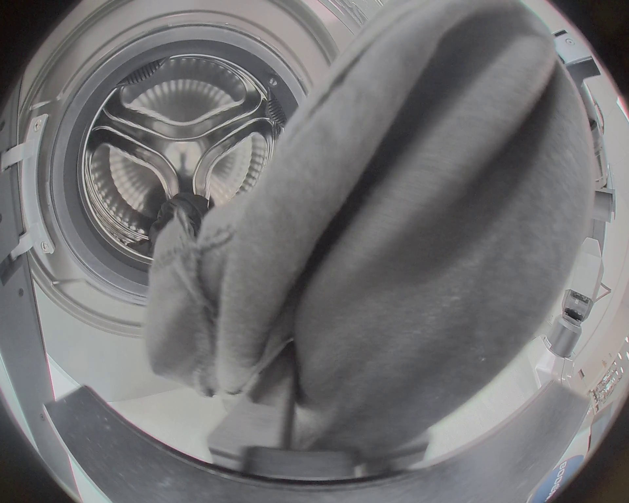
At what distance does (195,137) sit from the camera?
28.6 centimetres

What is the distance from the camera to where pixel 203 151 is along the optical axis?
12.43 inches

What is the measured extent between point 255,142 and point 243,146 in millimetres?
38

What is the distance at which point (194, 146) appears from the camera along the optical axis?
0.294 metres

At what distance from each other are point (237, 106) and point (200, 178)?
0.664 ft

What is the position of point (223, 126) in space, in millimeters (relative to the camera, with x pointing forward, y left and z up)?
(319, 215, 298)

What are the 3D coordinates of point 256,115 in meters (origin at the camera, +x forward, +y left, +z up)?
(0.363, 0.152, 0.360)

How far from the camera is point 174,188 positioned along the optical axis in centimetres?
31.2

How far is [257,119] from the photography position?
0.371m

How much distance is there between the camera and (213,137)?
1.036 ft

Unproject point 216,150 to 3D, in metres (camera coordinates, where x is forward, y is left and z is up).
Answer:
(0.342, 0.235, 0.245)

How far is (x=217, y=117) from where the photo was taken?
299mm

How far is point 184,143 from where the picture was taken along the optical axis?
10.87 inches

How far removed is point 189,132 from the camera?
0.272 metres
